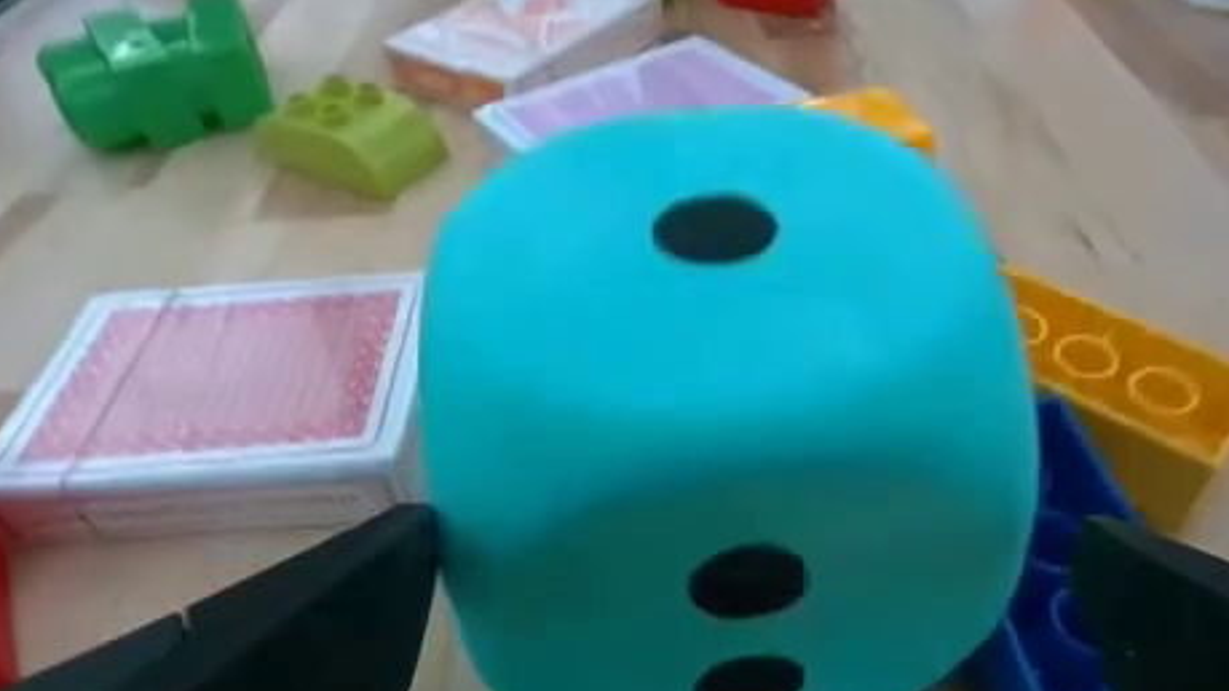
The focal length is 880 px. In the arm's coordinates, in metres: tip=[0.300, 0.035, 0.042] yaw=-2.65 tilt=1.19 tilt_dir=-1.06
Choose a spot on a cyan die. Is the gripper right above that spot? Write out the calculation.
Cyan die: pixel (716, 421)
Going straight down, the gripper lands at: (762, 548)
Offset right in the image ≈ -0.005 m
Offset up in the image ≈ -0.001 m
Image right, in the arm's axes = (cos(yaw), sin(yaw)) = (cos(-2.65), sin(-2.65)) = (-0.882, -0.472)
Image up, in the arm's axes = (-sin(yaw), cos(yaw)) = (0.472, -0.882)
Move = offset right × image right + offset up × image up = -0.005 × (-0.882, -0.472) + (-0.001) × (0.472, -0.882) = (0.004, 0.003) m
Goal = tip + move = (0.300, 0.035) + (0.004, 0.003) = (0.304, 0.038) m
Length of the move = √(0.004² + 0.003²) = 0.005 m
Lined up (within 0.02 m)? 0.005 < 0.02, so yes
